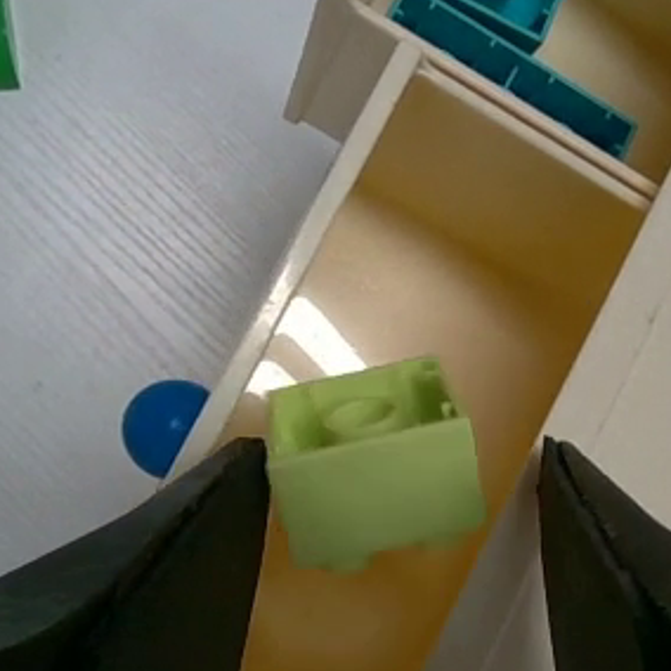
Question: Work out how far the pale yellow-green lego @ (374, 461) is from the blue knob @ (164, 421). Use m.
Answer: 0.055 meters

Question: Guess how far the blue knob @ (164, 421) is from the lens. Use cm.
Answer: 17.3 centimeters

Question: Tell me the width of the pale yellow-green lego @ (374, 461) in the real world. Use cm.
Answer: 3.1 centimeters

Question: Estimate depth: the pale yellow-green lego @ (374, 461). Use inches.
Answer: 5.4 inches

